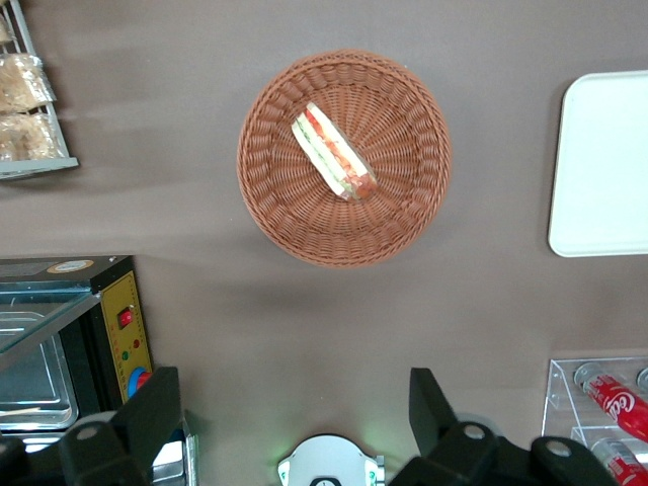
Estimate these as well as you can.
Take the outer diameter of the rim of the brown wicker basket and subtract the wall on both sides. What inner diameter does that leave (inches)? ~10.8 inches
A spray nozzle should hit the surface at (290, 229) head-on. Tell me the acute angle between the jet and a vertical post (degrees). ~54°
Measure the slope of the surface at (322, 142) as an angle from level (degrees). ~43°
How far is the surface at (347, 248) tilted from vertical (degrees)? ~40°
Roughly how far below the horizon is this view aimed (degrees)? ~75°
